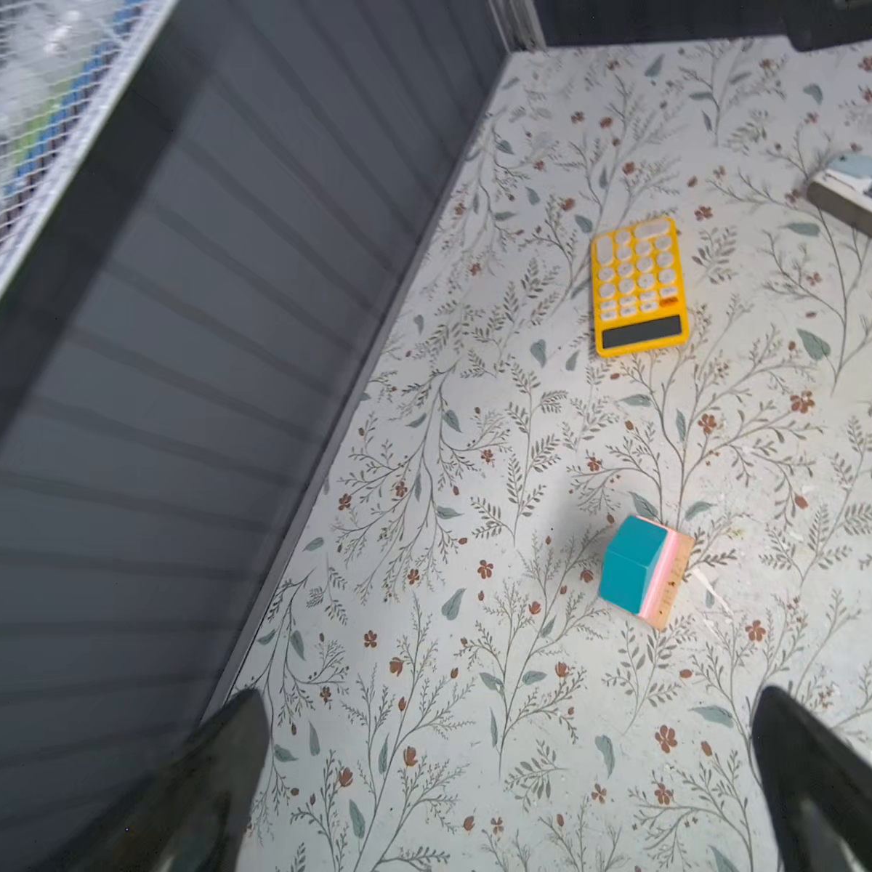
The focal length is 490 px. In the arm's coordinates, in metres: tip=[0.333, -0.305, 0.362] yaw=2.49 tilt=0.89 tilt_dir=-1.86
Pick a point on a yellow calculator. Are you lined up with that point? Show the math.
Yellow calculator: pixel (641, 301)
Where the gripper would land if lowered straight down: (678, 650)
Error right in the image: about 0.001 m
Error up in the image: about 0.297 m
Image right, in the arm's axes = (cos(yaw), sin(yaw)) = (cos(2.49), sin(2.49)) = (-0.795, 0.606)
Image up, in the arm's axes = (-sin(yaw), cos(yaw)) = (-0.606, -0.795)
Move = error right * image right + error up * image up = 0.001 * (-0.795, 0.606) + 0.297 * (-0.606, -0.795) = (-0.181, -0.236) m
New position = tip + move = (0.333, -0.305) + (-0.181, -0.236) = (0.152, -0.541) m
Distance to move = sqrt((-0.181)^2 + (-0.236)^2) = 0.297 m
Lined up (within 0.02 m)? 0.297 >= 0.02, so no
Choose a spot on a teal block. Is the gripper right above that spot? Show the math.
Teal block: pixel (636, 549)
Where the gripper would land if lowered straight down: (678, 650)
Error right in the image: about -0.011 m
Error up in the image: about 0.062 m
Image right, in the arm's axes = (cos(yaw), sin(yaw)) = (cos(2.49), sin(2.49)) = (-0.795, 0.606)
Image up, in the arm's axes = (-sin(yaw), cos(yaw)) = (-0.606, -0.795)
Move = error right * image right + error up * image up = -0.011 * (-0.795, 0.606) + 0.062 * (-0.606, -0.795) = (-0.029, -0.056) m
New position = tip + move = (0.333, -0.305) + (-0.029, -0.056) = (0.304, -0.361) m
Distance to move = sqrt((-0.029)^2 + (-0.056)^2) = 0.063 m
Lined up (within 0.02 m)? 0.063 >= 0.02, so no
